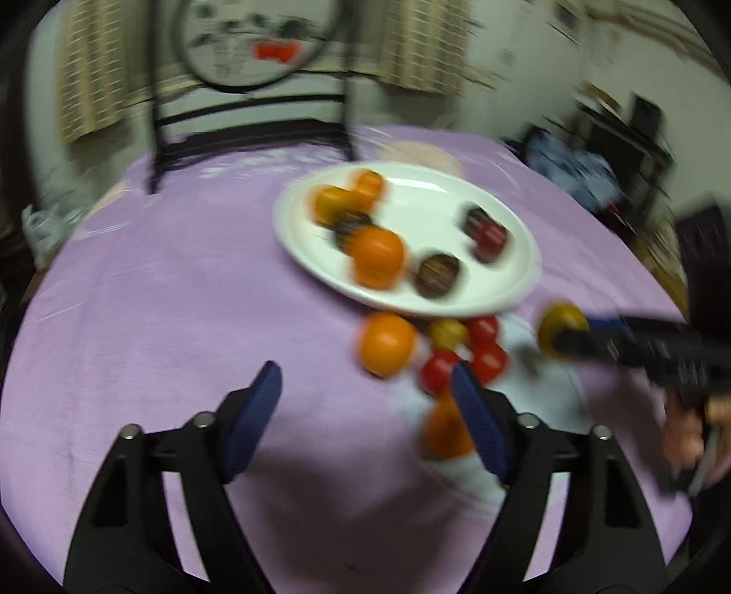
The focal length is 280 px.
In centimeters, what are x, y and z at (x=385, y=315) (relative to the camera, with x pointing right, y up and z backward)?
(1.2, -1.6, -17.4)

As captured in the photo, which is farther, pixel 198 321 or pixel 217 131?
pixel 217 131

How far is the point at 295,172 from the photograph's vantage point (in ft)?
1.198

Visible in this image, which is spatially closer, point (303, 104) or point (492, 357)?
point (492, 357)

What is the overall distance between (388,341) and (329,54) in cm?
111.9

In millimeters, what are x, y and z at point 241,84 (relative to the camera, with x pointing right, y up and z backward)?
(-204, 339, -337)

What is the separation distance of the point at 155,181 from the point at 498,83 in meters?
1.427

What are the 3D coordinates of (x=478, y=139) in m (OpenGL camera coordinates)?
(0.290, 0.385, -0.604)

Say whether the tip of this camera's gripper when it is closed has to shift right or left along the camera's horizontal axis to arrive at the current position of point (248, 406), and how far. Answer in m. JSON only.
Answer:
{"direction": "left", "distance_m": 0.038}

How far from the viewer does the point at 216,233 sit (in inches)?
10.24

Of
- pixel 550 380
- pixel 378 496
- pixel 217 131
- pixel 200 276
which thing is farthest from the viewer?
pixel 217 131

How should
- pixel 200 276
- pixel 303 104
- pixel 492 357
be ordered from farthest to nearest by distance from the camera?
1. pixel 303 104
2. pixel 200 276
3. pixel 492 357

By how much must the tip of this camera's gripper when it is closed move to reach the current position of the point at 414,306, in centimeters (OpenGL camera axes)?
(3.1, 2.4, -4.4)

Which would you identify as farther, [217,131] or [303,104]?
[303,104]

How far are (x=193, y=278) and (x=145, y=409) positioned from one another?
0.404ft

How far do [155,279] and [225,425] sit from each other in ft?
0.683

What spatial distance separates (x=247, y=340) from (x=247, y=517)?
4.66 inches

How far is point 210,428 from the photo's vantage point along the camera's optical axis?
0.220 ft

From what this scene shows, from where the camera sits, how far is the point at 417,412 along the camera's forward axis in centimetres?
16.0

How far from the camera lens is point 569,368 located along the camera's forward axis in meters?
0.186

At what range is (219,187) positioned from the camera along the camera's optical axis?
0.329m

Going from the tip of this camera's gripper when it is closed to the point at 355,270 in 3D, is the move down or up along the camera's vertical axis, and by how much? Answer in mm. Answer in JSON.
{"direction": "up", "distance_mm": 49}

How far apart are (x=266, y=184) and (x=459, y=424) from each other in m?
0.349

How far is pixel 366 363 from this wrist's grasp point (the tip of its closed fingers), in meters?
0.036

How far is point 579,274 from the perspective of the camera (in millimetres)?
274

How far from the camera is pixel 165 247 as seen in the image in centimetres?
23.6

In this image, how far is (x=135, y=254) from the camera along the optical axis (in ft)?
0.731
